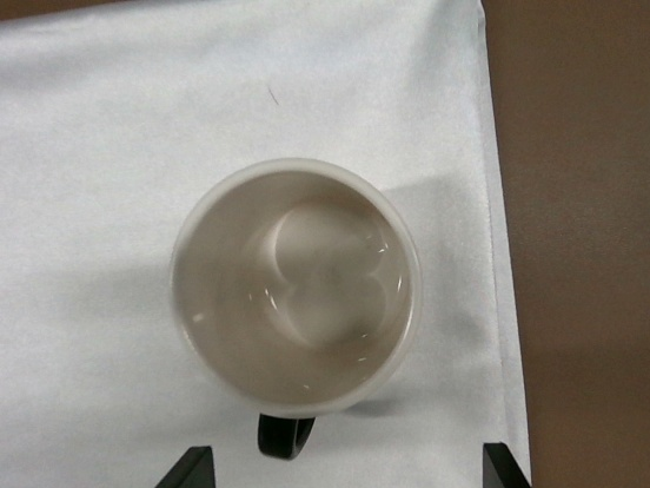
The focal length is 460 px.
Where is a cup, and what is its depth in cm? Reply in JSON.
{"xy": [297, 276], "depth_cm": 25.1}
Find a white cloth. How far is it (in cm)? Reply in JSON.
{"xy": [134, 103], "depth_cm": 25.2}
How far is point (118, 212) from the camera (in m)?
0.257
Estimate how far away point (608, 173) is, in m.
0.241
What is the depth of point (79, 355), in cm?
26.4
